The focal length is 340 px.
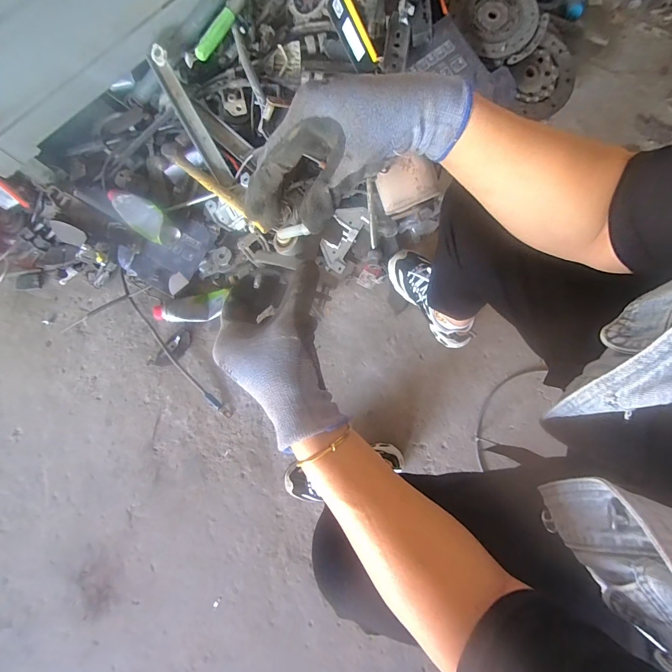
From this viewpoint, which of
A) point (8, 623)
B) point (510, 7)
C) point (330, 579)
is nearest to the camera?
point (330, 579)

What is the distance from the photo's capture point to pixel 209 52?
2.536ft

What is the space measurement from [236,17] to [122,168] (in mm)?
443

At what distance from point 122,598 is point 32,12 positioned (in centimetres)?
117.7

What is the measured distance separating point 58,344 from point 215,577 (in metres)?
0.673

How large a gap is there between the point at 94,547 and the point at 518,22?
5.093 feet

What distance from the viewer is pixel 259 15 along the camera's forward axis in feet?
2.709

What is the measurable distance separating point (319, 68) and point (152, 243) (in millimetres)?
576

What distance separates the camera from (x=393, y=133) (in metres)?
0.236

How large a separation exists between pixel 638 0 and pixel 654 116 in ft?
1.135

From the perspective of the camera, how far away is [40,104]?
2.370 ft

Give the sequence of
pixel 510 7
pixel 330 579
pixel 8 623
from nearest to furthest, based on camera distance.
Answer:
1. pixel 330 579
2. pixel 8 623
3. pixel 510 7

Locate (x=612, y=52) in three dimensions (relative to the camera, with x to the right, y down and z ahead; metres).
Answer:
(0.753, -0.772, 0.920)

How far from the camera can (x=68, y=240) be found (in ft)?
2.750

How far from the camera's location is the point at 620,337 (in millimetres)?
232

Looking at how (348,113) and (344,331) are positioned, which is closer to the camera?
(348,113)

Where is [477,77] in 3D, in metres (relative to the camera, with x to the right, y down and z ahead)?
(0.319, -0.581, 0.759)

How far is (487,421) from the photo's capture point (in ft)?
2.617

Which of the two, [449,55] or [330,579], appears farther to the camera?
[449,55]

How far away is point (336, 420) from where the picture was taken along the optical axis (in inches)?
10.03

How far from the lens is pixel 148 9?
72.7 cm

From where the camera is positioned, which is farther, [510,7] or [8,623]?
[510,7]

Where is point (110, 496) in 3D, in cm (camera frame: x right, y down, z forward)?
(-51.8, 36.9, 77.5)
